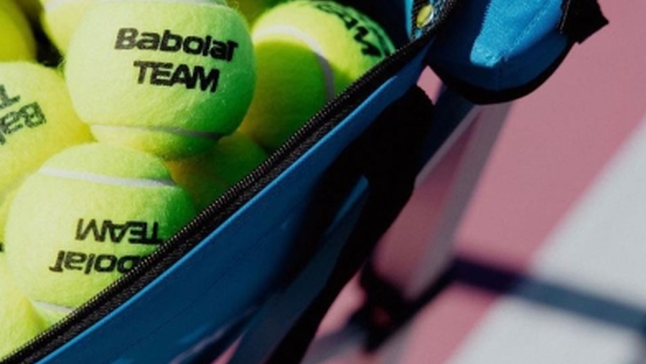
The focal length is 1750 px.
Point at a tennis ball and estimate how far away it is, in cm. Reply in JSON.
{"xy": [162, 66], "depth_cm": 62.0}
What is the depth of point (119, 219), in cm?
59.7
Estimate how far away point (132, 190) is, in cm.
60.4
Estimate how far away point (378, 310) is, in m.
0.82
